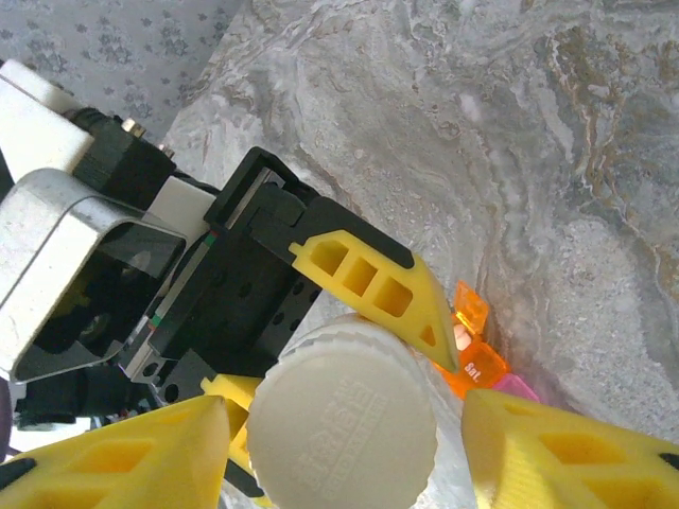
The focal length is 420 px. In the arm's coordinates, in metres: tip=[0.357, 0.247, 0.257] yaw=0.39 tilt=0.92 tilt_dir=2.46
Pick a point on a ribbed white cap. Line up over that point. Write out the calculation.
Ribbed white cap: pixel (345, 419)
Going straight down, the gripper lands at: (345, 411)
Offset right in the picture ≈ 0.005 m
Offset up in the picture ≈ -0.002 m
Picture right, in the arm's axes = (cos(yaw), sin(yaw)) = (cos(0.39), sin(0.39)) = (0.925, 0.380)
Picture up, in the arm's axes = (-sin(yaw), cos(yaw)) = (-0.380, 0.925)
Move = offset right * picture right + offset up * picture up = 0.005 * (0.925, 0.380) + (-0.002) * (-0.380, 0.925) = (0.005, 0.000) m
Target = tip + move = (0.357, 0.247) + (0.005, 0.000) = (0.362, 0.247) m
Length of the move = sqrt(0.005^2 + 0.000^2) = 0.005 m
Lined up to begin with (within 0.02 m)? 0.005 < 0.02, so yes
